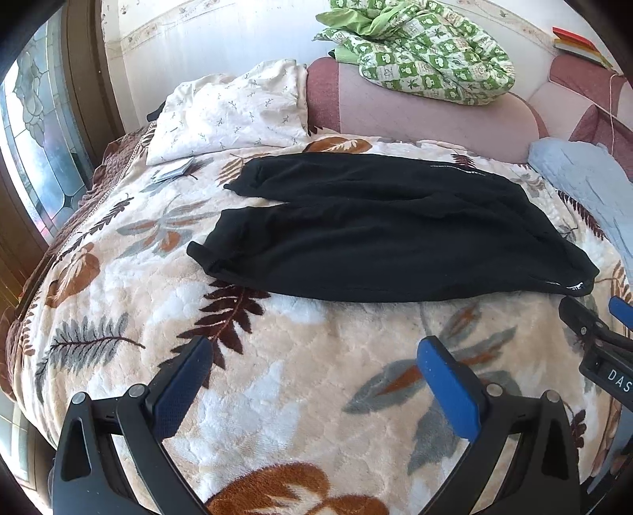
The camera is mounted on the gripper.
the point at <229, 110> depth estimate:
42.5 centimetres.
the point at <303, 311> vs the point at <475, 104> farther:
The point at <475, 104>.
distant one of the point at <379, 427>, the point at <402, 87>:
The point at <402, 87>.
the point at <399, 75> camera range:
39.9 centimetres.
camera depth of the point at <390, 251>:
24.4 centimetres.
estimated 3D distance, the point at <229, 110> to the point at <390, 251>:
45.3 centimetres.
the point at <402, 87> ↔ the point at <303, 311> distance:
54.6 centimetres.
